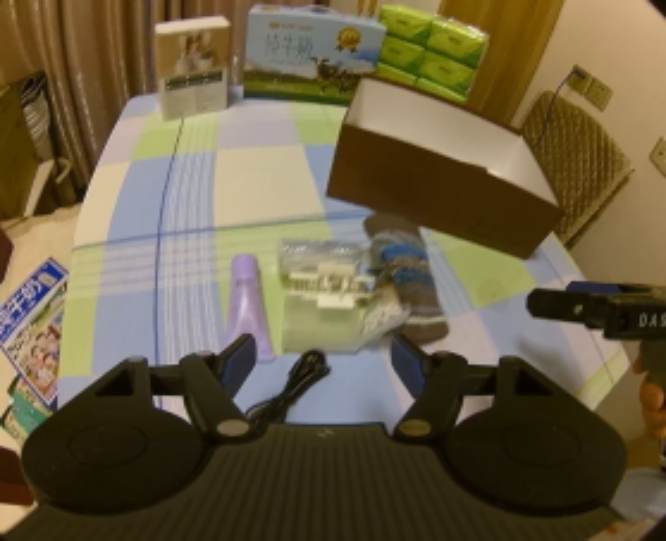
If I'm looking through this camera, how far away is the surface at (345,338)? Around 28.4 cm.
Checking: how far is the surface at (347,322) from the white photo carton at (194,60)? Roughly 49.6 cm.
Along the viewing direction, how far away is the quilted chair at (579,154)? 67.0 cm, roughly.
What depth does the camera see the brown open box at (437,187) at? About 36.8 cm.
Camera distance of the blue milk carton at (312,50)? Looks like 50.3 cm.
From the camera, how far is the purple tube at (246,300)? I'd say 28.8 cm.
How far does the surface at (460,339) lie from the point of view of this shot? Roughly 32.2 cm from the viewpoint.
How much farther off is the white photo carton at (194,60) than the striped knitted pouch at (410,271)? About 12.8 cm.
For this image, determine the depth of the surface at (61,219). It's 61.2 cm away.
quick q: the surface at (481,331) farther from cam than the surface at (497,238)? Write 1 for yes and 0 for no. 0
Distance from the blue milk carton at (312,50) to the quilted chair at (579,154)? Close to 82.8 cm.
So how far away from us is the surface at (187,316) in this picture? Approximately 28.7 cm.
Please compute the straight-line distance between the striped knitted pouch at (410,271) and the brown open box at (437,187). My estimate is 14.3 cm.
